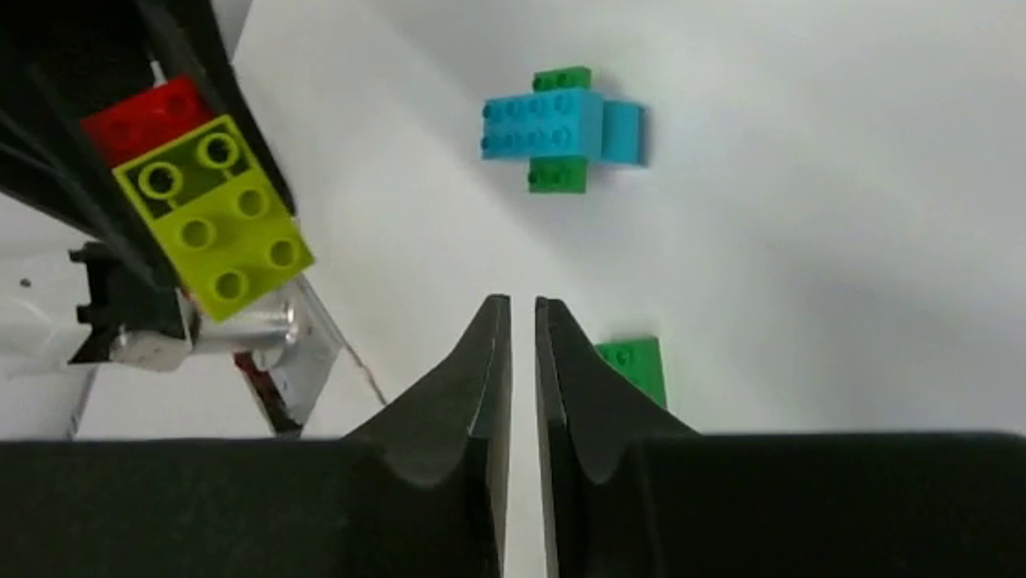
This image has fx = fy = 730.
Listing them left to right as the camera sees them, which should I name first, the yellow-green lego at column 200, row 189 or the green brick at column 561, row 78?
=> the yellow-green lego
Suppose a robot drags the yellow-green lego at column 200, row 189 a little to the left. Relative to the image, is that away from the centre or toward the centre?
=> away from the centre
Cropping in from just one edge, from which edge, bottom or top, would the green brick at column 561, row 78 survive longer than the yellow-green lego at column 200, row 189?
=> bottom
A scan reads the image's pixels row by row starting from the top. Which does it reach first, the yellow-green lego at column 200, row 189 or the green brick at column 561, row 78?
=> the green brick
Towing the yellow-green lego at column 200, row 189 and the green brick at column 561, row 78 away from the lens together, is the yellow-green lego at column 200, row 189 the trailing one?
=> yes
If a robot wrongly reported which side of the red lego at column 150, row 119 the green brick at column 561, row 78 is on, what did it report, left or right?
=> left
